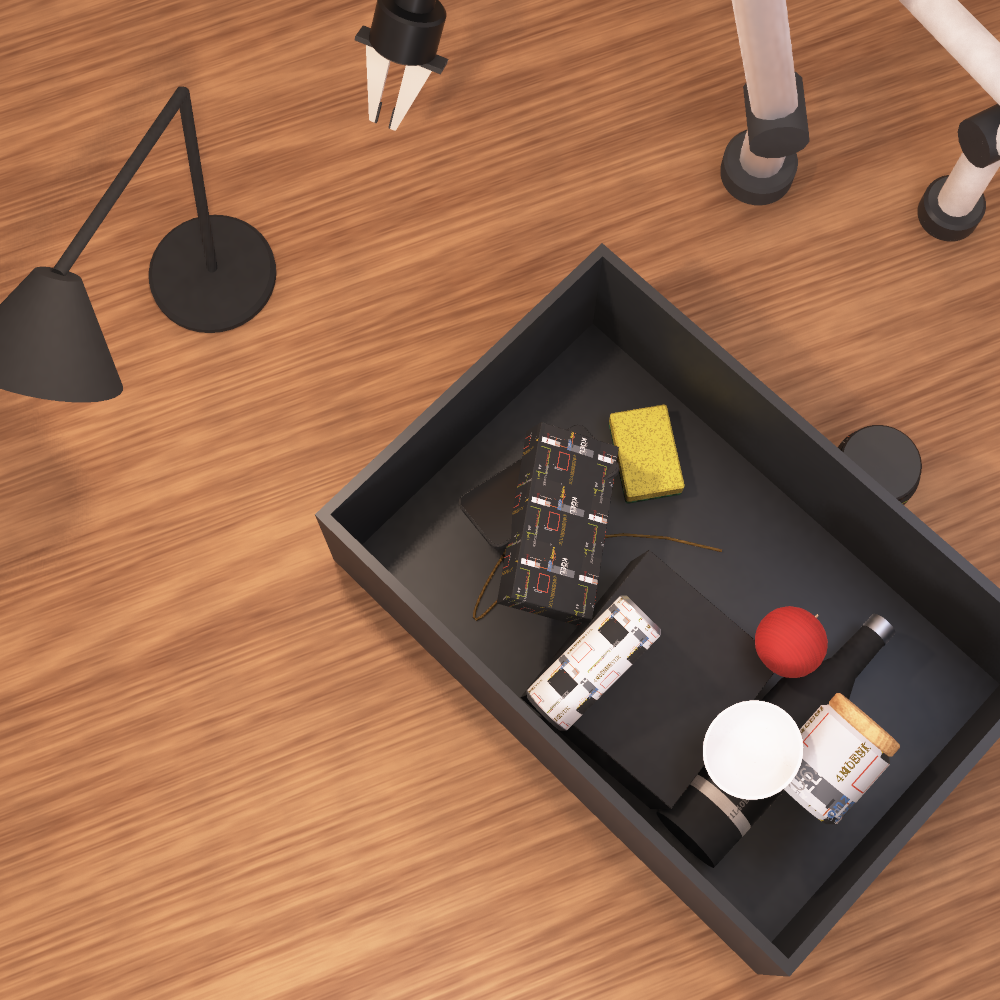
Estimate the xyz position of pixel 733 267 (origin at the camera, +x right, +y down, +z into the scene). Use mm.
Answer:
(264, -263, 1681)

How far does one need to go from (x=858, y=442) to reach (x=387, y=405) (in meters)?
0.504

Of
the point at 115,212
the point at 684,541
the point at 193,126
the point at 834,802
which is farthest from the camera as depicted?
the point at 115,212

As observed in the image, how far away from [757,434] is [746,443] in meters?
0.042

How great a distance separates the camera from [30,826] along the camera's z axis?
4.923 ft

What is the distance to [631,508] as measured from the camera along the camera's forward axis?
159.5 cm

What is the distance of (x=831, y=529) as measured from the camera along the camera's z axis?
62.01 inches

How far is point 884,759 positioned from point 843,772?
0.042 m

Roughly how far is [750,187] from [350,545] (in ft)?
2.083

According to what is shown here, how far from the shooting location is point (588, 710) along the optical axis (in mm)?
1429

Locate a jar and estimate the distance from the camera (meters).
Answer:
[839,759], 1.365 meters

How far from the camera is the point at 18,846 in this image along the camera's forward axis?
1495 millimetres

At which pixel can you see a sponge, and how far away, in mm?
(646, 454), 1585 mm

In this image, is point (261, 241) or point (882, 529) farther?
point (261, 241)

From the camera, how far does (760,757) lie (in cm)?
139.8

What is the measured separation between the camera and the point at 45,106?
68.57 inches

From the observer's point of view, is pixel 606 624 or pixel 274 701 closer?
pixel 606 624

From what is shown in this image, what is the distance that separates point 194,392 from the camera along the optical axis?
1637mm

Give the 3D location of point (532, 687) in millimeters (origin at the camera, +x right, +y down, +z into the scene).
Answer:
(30, 176, 1397)
